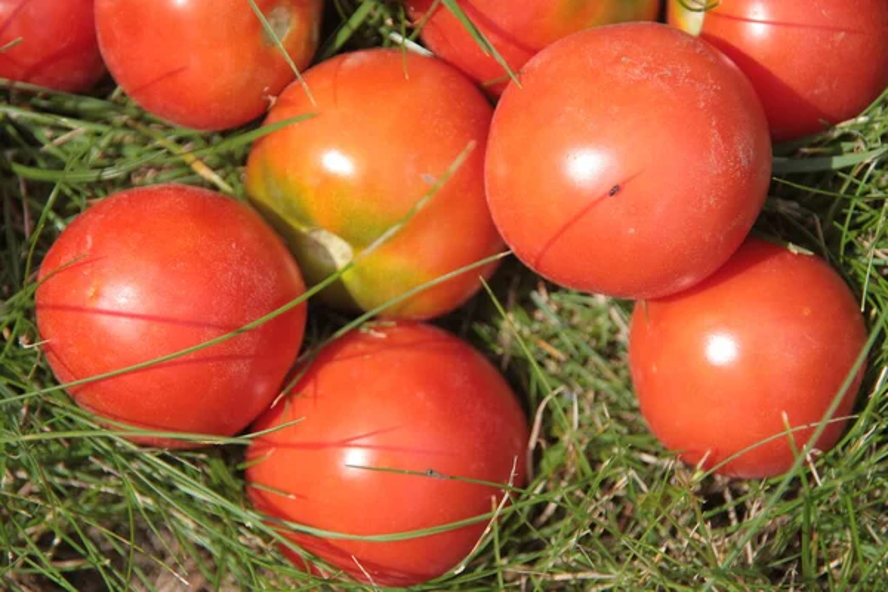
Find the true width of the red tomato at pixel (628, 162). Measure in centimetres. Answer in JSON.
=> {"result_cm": 6.2}
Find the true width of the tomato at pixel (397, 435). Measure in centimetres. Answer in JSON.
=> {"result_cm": 6.4}
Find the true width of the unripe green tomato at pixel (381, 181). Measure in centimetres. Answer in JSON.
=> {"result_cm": 6.5}
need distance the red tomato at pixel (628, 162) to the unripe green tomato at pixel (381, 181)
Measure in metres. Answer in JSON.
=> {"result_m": 0.061}
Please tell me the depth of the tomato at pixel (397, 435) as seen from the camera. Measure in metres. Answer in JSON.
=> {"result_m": 0.350}
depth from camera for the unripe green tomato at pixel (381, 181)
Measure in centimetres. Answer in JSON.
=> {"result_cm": 35.0}
